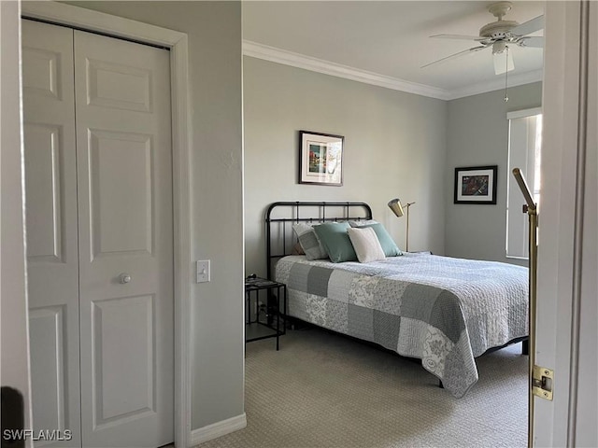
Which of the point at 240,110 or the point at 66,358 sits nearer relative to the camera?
the point at 66,358

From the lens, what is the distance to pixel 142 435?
2229mm

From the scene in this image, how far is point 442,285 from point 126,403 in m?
2.17

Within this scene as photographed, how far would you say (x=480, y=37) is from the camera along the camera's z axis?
3.44 m

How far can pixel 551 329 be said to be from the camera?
0.82 metres

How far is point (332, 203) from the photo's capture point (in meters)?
5.05

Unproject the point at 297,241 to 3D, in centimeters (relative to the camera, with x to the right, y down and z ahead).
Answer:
(-2, 19, 466)

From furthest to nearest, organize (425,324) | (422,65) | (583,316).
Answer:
1. (422,65)
2. (425,324)
3. (583,316)

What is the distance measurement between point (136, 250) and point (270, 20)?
2.46 meters

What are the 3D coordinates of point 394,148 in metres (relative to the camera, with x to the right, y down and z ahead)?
(1.28, -1.01, 5.67)

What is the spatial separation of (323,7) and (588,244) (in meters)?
3.18

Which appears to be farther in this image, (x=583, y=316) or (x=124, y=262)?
(x=124, y=262)

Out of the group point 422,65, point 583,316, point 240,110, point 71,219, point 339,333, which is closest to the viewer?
point 583,316

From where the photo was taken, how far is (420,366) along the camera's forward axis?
3.42 meters

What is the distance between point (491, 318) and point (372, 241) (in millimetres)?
1494

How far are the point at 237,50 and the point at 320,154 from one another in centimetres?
256

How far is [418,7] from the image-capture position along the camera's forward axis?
3.38 meters

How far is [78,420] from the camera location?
2.04 metres

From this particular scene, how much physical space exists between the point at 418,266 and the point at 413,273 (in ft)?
1.52

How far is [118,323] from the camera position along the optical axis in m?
2.14

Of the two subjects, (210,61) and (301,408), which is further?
(301,408)

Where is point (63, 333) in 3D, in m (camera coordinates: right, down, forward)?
(-1.11, 0.51, 1.98)

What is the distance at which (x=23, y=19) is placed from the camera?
1.84 m
